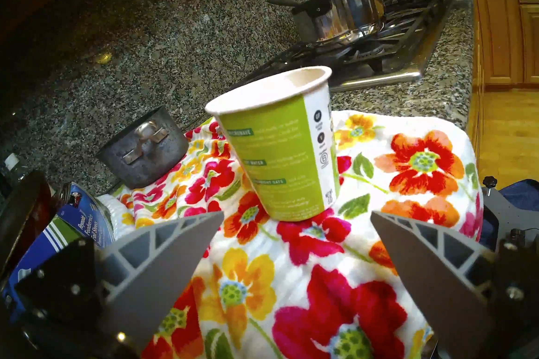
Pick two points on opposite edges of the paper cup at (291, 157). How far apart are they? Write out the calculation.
Real size ≈ 11.8 cm
Edges: (264, 78), (312, 216)
Apparent size = √((312 − 264)² + (216 − 78)²) = 146 px
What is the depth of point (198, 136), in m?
0.449
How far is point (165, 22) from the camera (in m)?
0.542
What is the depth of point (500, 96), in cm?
139.2
